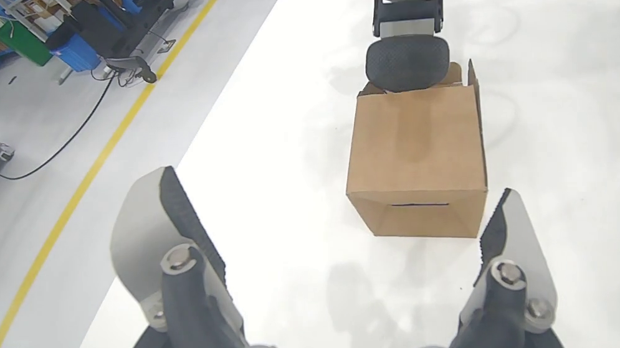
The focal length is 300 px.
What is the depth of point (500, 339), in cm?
6.7
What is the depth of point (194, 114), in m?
1.493
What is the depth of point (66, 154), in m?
1.752
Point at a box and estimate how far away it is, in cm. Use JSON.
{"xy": [419, 161], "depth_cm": 17.8}
